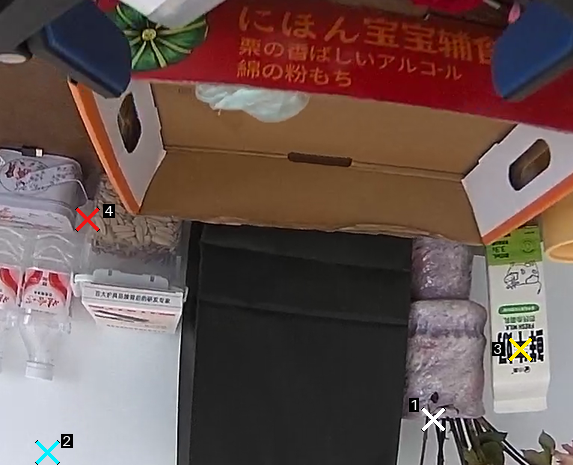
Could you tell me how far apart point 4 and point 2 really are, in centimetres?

28.0 centimetres

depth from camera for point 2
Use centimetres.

57.8 centimetres

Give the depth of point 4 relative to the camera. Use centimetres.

60.5 centimetres

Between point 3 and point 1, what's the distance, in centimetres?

13.6 centimetres

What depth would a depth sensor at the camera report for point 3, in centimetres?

62.3 centimetres

